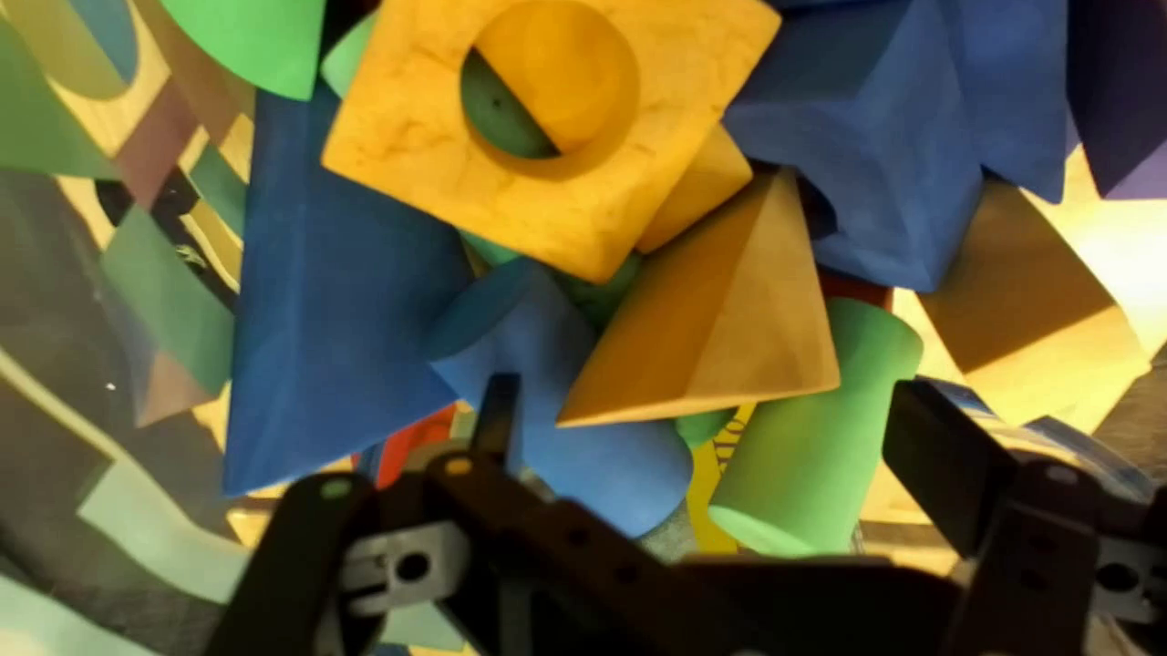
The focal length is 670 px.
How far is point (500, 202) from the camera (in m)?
0.158
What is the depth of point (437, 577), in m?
0.113
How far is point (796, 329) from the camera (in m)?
0.168
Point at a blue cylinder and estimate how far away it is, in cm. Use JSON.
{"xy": [512, 329], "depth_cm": 15.9}
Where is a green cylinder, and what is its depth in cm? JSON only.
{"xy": [796, 479], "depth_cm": 18.0}
